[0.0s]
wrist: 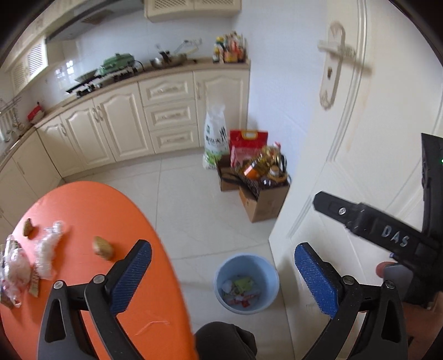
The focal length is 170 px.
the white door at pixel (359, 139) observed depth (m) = 0.26
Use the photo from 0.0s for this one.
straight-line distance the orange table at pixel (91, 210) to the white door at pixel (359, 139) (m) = 0.52
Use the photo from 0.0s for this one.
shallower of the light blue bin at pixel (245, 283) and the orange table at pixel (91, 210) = orange table
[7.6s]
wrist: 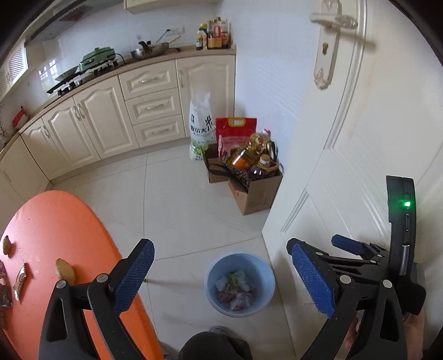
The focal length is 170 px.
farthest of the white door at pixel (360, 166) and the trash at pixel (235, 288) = trash
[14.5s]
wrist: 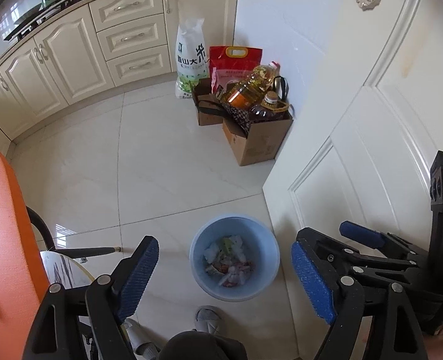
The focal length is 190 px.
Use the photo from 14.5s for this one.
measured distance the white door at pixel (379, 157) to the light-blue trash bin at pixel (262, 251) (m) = 0.45
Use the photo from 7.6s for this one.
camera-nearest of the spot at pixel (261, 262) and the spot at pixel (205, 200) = spot at pixel (261, 262)
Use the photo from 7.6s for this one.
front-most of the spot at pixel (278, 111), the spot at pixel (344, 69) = spot at pixel (344, 69)
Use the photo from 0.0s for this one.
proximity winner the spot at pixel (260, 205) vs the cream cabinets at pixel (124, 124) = spot at pixel (260, 205)
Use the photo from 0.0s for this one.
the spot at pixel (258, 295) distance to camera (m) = 0.68
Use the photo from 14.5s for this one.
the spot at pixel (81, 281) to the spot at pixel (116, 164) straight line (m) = 0.71
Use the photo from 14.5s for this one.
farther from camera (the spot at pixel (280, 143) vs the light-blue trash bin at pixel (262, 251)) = spot at pixel (280, 143)
